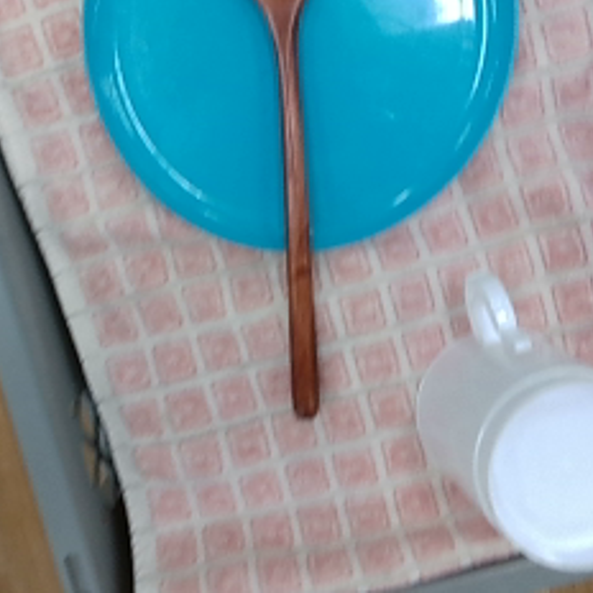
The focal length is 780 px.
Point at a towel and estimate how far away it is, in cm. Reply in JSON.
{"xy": [167, 338], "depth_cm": 35.7}
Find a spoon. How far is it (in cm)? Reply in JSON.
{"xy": [295, 236], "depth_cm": 33.0}
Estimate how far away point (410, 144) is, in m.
0.33
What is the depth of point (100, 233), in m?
0.35
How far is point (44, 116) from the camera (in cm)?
34.5
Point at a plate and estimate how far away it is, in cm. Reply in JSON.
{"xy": [397, 108], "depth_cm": 33.0}
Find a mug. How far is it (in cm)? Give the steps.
Position in the image: (538, 440)
Edge pixels: (474, 502), (591, 366)
Size in the image = sqrt((591 - 474)^2 + (502 - 366)^2) = 179 px
Real size ≈ 6.3 cm
Depth = focal length * real size / size in the image = 780 * 6.3 / 179 = 27.5 cm
